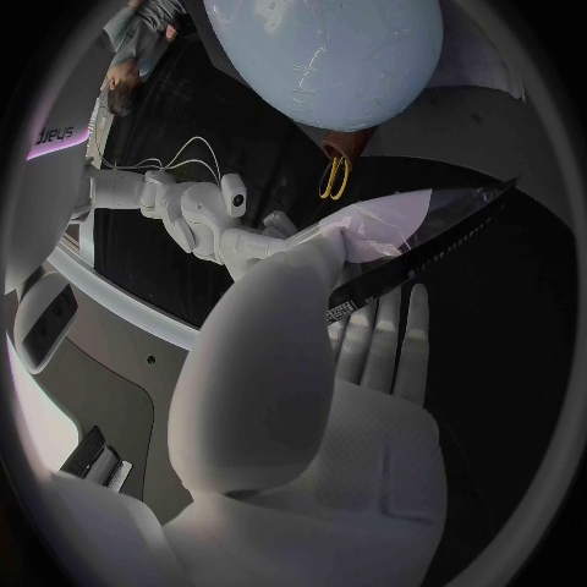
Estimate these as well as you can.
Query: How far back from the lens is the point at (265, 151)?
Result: 86.9 centimetres
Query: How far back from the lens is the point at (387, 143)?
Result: 28.7 centimetres
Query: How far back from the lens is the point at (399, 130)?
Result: 22.4 centimetres
